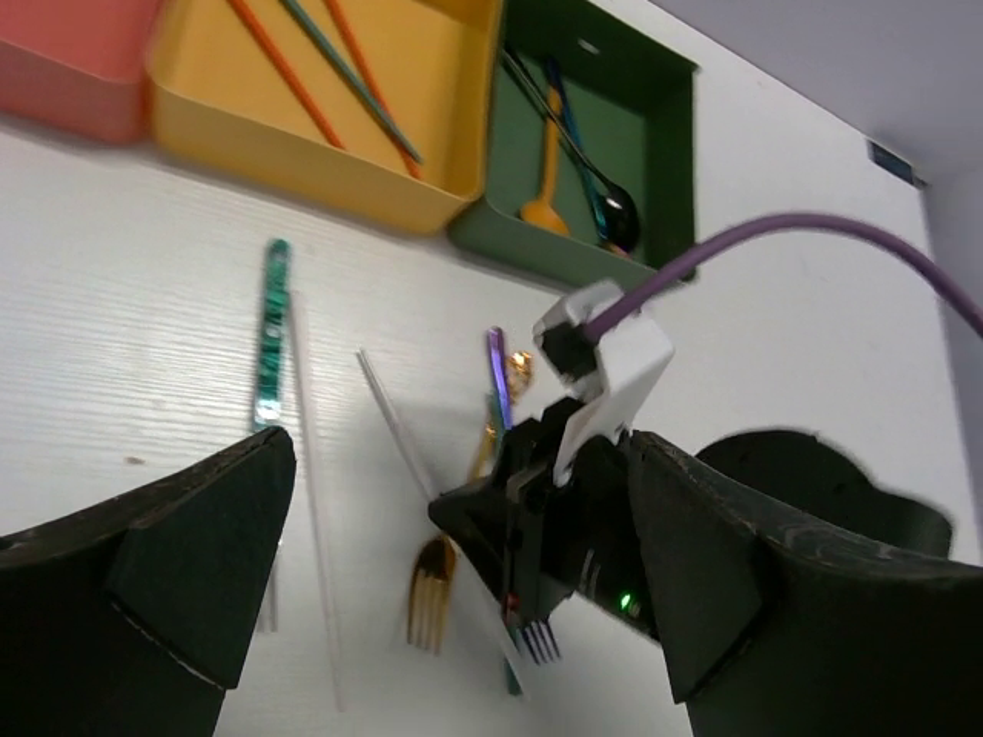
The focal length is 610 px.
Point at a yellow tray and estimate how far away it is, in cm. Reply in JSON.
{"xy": [226, 114], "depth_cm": 29.9}
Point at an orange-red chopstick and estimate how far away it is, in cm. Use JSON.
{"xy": [301, 91], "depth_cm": 37.9}
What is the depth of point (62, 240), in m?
0.30
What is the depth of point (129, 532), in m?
0.08
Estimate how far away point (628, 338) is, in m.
0.24
